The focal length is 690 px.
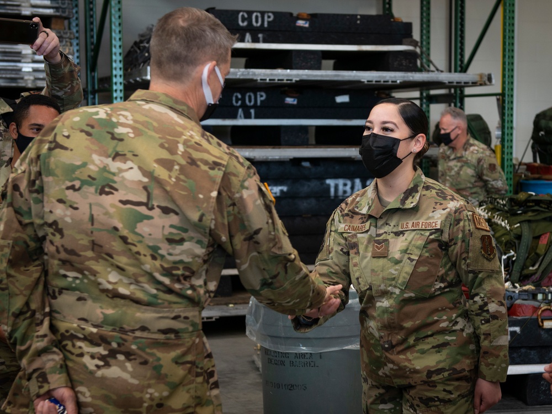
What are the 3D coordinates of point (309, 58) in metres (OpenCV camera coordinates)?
(0.28, -1.23, 5.71)

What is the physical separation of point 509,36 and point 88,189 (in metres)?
5.59

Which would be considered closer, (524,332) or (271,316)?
(271,316)

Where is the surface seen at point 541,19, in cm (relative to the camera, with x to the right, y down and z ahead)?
(362, -256, 945)

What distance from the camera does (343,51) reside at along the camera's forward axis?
19.9ft

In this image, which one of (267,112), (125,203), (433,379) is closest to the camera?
(125,203)

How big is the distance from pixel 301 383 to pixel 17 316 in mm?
1808

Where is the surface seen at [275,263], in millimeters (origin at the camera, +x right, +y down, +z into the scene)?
(-2, 145, 1798)

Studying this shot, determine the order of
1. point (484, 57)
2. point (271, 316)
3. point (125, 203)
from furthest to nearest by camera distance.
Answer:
point (484, 57) → point (271, 316) → point (125, 203)

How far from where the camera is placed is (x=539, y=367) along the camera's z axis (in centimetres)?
414

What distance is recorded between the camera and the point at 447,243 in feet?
7.88

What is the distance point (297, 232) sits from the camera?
5.93m

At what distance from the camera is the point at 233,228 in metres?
1.74

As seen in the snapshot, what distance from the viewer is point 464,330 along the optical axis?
2428mm

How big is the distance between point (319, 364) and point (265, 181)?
2755mm

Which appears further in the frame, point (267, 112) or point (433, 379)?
point (267, 112)

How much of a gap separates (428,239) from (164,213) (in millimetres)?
1081

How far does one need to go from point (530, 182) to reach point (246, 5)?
366 cm

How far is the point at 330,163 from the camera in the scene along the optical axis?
241 inches

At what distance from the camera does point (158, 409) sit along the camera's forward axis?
1.71 meters

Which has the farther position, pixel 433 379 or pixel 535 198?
pixel 535 198

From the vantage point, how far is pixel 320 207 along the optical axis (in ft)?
19.8

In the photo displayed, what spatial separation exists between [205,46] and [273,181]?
417 centimetres
